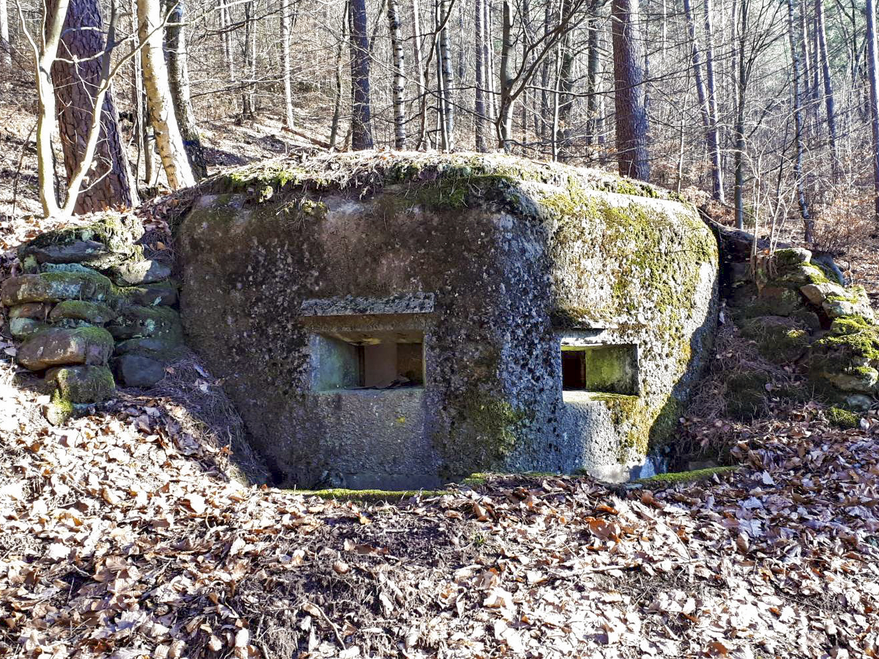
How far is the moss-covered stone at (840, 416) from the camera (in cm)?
539.5
